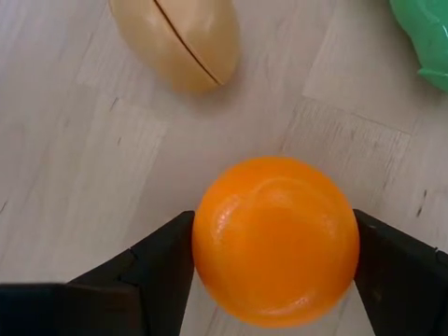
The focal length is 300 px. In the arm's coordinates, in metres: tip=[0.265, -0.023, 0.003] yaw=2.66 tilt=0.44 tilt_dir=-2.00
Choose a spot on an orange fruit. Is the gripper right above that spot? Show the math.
Orange fruit: pixel (276, 233)
Where the gripper would land: (263, 223)
Offset right in the picture ~ 0.002 m
Offset up in the picture ~ 0.000 m
Picture right, in the arm's axes = (cos(yaw), sin(yaw)) = (cos(2.66), sin(2.66)) = (-0.886, 0.463)
Picture up, in the arm's axes = (-sin(yaw), cos(yaw)) = (-0.463, -0.886)
Move = offset right * picture right + offset up * picture up = 0.002 * (-0.886, 0.463) + 0.000 * (-0.463, -0.886) = (-0.002, 0.001) m
Goal = tip + move = (0.265, -0.023) + (-0.002, 0.001) = (0.263, -0.022) m
Length of the move = sqrt((-0.002)**2 + 0.001**2) = 0.002 m
Lined up (within 0.02 m)? 0.002 < 0.02, so yes
